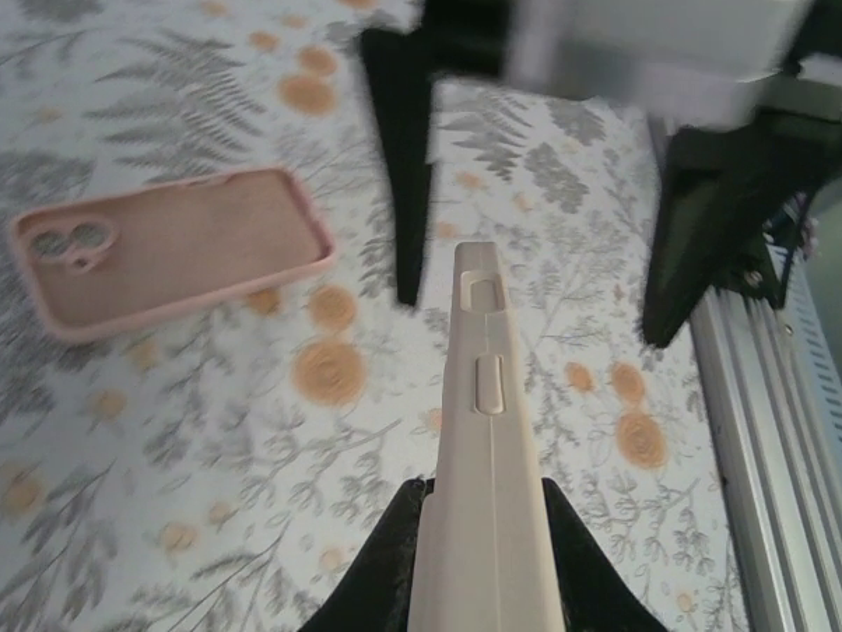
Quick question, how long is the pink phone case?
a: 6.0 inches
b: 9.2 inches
a
